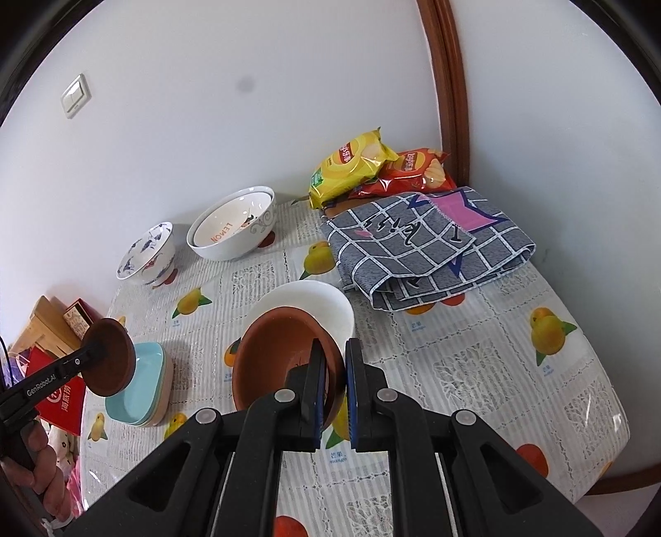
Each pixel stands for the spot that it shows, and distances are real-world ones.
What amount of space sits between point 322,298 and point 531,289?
280 mm

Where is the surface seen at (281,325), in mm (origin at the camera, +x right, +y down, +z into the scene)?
(-29, 23, 132)

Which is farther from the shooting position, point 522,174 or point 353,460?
point 522,174

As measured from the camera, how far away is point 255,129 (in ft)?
1.474

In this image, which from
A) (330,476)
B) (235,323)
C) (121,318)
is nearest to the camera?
(330,476)

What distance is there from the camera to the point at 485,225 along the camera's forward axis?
0.316m

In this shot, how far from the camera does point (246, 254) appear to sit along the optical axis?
0.462 meters

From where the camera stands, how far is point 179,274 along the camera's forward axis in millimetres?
486

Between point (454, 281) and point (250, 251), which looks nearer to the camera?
point (454, 281)

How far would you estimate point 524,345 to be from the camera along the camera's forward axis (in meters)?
0.229

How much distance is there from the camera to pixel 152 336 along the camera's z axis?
0.377 meters

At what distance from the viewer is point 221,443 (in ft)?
0.203

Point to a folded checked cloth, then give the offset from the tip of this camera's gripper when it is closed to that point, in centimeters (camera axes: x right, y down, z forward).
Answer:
(426, 244), offset (12.3, -8.8, 20.2)

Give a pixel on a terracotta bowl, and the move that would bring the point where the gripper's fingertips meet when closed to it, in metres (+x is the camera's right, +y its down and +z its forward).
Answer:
(281, 359), offset (-0.032, 0.007, 0.007)

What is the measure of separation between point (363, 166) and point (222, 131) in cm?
31.4

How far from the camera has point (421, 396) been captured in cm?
23.2

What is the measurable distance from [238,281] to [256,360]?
0.305 m

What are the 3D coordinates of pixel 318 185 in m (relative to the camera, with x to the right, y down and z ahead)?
(-0.032, -0.179, 0.448)

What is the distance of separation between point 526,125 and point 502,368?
1.360 ft
